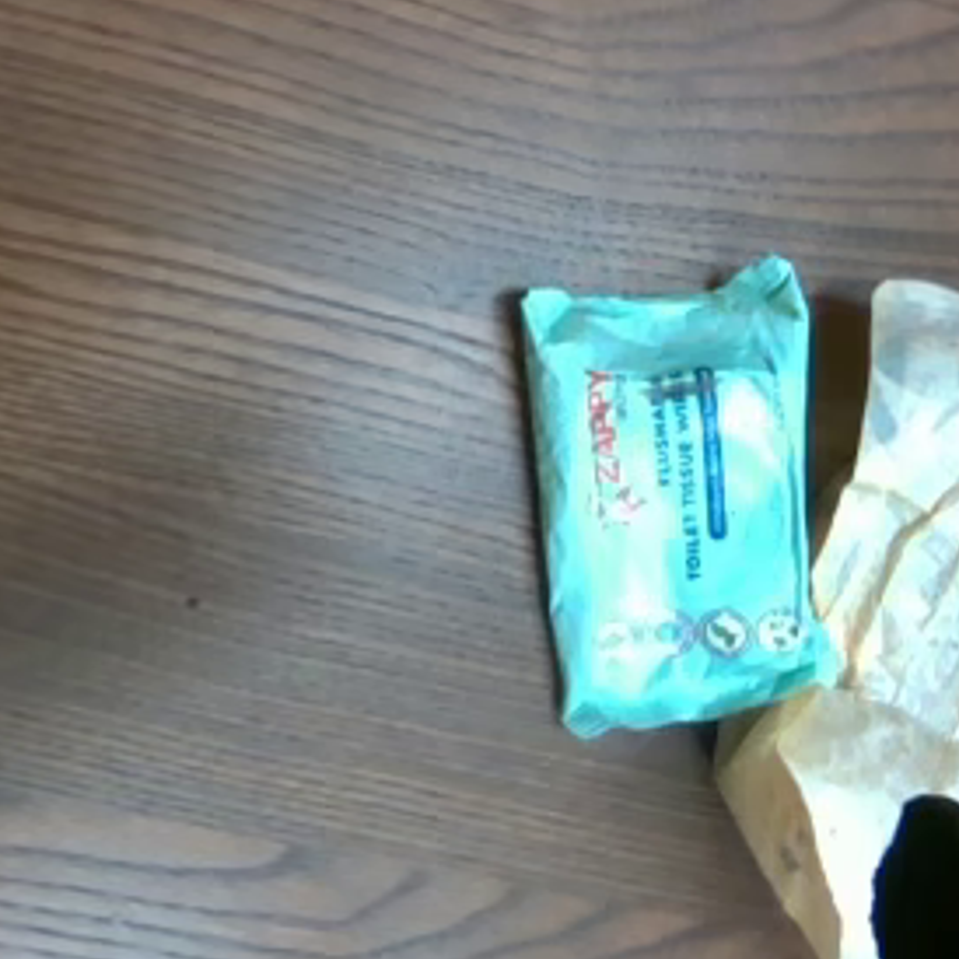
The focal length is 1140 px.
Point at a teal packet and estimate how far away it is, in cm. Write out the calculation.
Pixel: (663, 376)
Opposite edges: (663, 298), (702, 720)
Apparent size = sqrt((702 - 663)**2 + (720 - 298)**2) = 424 px
Physical size ~ 11.9 cm
Distance = focal length * physical size / apparent size = 1140 * 11.9 / 424 = 32.0 cm
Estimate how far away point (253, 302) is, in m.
0.317
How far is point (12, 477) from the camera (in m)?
0.315
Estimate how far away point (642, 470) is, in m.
0.307
